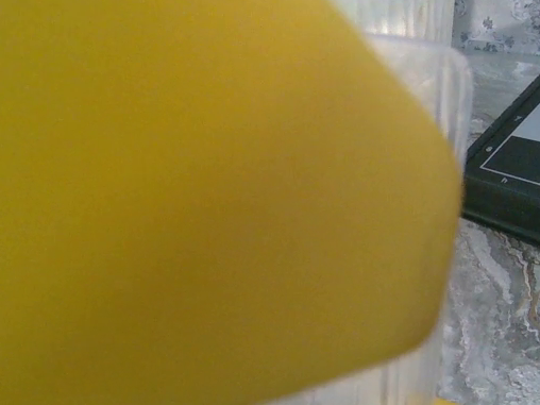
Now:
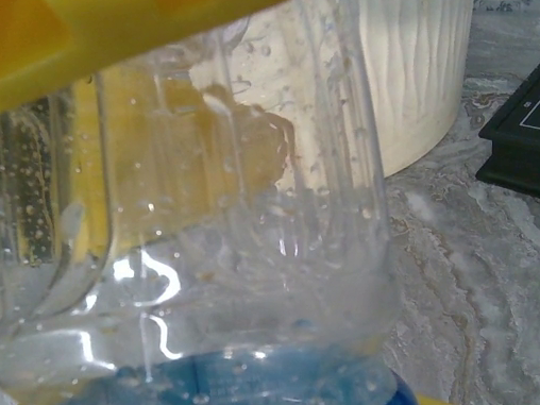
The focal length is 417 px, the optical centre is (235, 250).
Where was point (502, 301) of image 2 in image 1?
[455, 322]
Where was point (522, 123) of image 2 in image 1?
[482, 166]
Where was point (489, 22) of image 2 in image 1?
[474, 63]
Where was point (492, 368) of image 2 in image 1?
[441, 380]
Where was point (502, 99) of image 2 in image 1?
[475, 138]
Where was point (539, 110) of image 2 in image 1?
[498, 154]
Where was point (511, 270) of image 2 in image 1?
[466, 295]
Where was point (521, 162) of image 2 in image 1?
[481, 199]
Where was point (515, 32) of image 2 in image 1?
[494, 74]
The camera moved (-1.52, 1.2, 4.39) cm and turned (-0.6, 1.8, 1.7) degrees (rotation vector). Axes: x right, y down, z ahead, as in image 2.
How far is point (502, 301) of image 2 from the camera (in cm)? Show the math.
Same point in image 1: (455, 322)
Lens distortion: small
Without the rotation = (455, 322) rotated by (0.6, -1.8, -1.7) degrees = (440, 310)
Parallax in x = 440 - 502 = -62 px
Pixels from centre = 440 - 235 = 205 px
Depth = (focal length · move right - pixels from centre · move ahead) / parallax = (417 · (-1.52) - 205 · 4.39) / (-62) = (-633.84 - 899.95) / (-62) = -1533.79 / (-62) = 24.7 cm
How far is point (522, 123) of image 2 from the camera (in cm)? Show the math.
Same point in image 1: (482, 166)
Lens distortion: small
Without the rotation = (482, 166) rotated by (0.6, -1.8, -1.7) degrees = (463, 156)
Parallax in x = 463 - 522 = -59 px
Pixels from centre = 463 - 235 = 228 px
Depth = (focal length · move right - pixels from centre · move ahead) / parallax = (417 · (-1.52) - 228 · 4.39) / (-59) = (-633.84 - 1000.92) / (-59) = -1634.76 / (-59) = 27.7 cm
